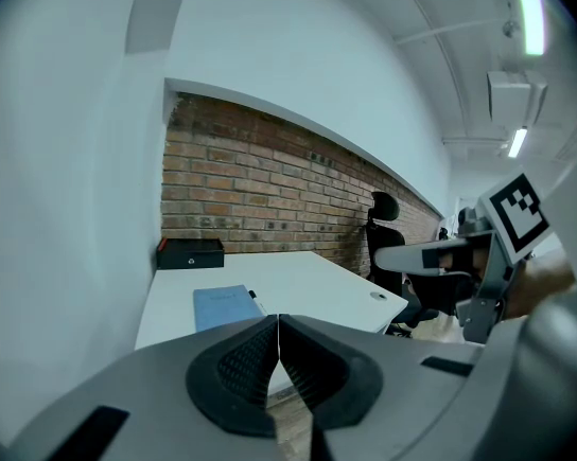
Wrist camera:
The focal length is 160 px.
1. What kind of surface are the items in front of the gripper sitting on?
They're on a plain white tabletop.
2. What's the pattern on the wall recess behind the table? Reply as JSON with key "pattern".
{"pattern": "brick"}
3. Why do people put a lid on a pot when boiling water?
To trap heat so it boils faster
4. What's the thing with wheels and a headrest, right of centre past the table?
It's a black office chair.
5. Is the point at [211, 218] less than 30 centimetres away from where the picture was taken?
No.
6. Depth order question: does the notebook near [225, 308] come after the point at [355, 171] going away from the camera?
No.
